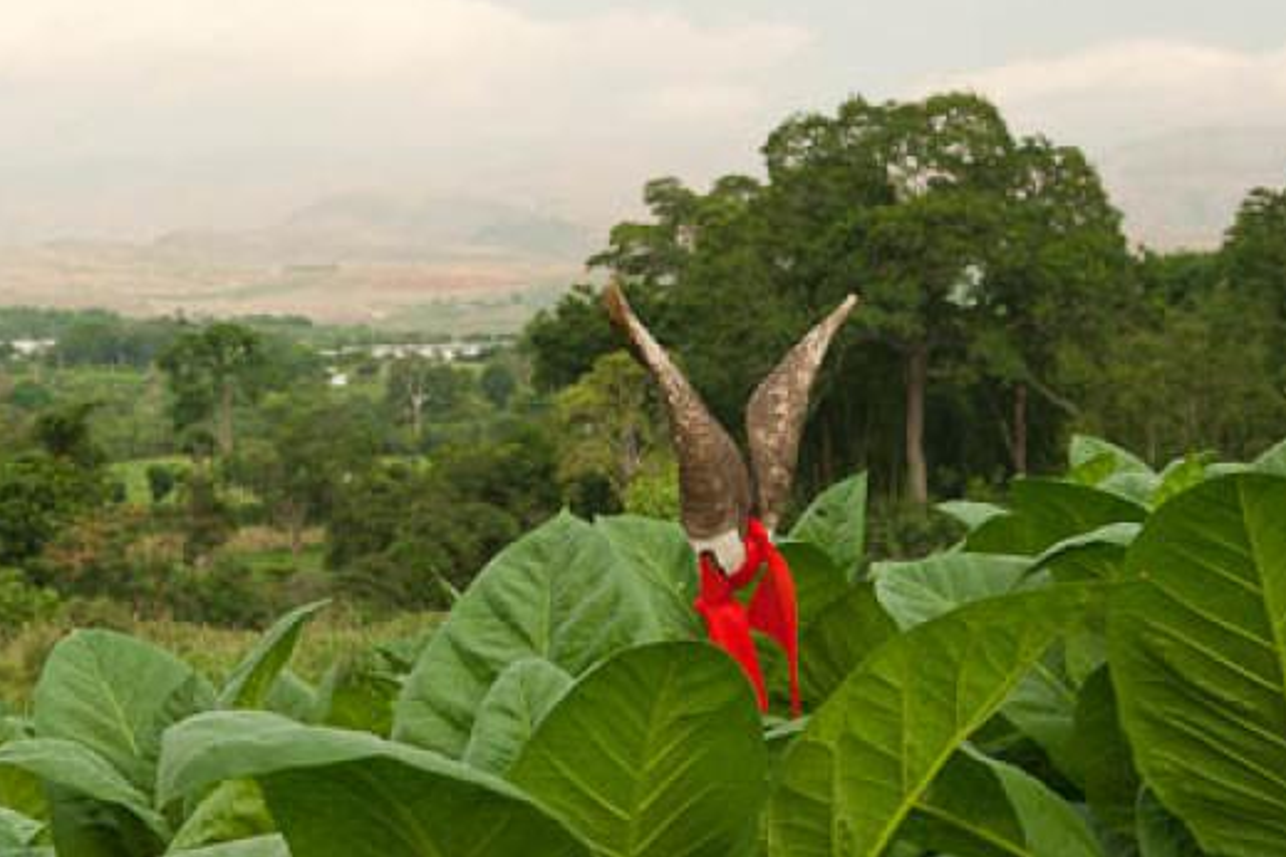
**How much jaw opening does the red cloth at (x=754, y=613) require?**
about 12 centimeters

**how far apart the red cloth at (x=754, y=613) and the green tobacco leaf at (x=883, y=759)**
about 95 centimeters

**Estimate how far from the lens the red cloth at (x=754, y=613) is.**
about 301 centimeters

